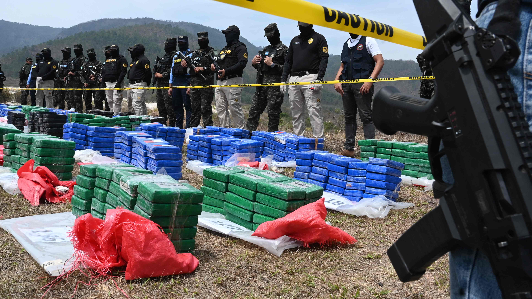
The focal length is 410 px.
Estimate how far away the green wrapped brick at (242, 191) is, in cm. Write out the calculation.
Edges: (227, 187), (255, 196)
Actual size: about 27.4 cm
Size in the image = sqrt((255 - 227)^2 + (196 - 187)^2) = 29 px
Depth = focal length * actual size / size in the image = 410 * 27.4 / 29 = 387.4 cm
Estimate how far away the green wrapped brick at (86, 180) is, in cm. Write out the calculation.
Edges: (75, 179), (95, 184)
Actual size: about 18.3 cm
Size in the image = sqrt((95 - 75)^2 + (184 - 179)^2) = 21 px
Depth = focal length * actual size / size in the image = 410 * 18.3 / 21 = 357.3 cm
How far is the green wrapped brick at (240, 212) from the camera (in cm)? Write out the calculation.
Edges: (224, 205), (252, 217)
Actual size: about 28.7 cm
Size in the image = sqrt((252 - 224)^2 + (217 - 205)^2) = 30 px
Depth = focal length * actual size / size in the image = 410 * 28.7 / 30 = 392.2 cm
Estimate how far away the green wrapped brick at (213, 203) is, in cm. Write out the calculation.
Edges: (202, 202), (224, 202)
Actual size: about 22.5 cm
Size in the image = 224 - 202 = 22 px
Depth = focal length * actual size / size in the image = 410 * 22.5 / 22 = 419.3 cm
